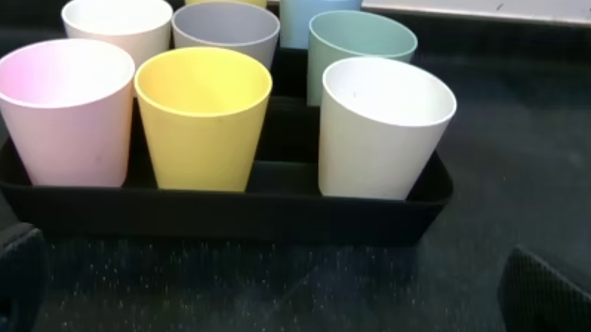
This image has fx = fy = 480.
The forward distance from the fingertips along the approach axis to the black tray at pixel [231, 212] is 14.3 cm.
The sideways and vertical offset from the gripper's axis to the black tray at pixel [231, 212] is 1.9 cm left and 9.2 cm down.
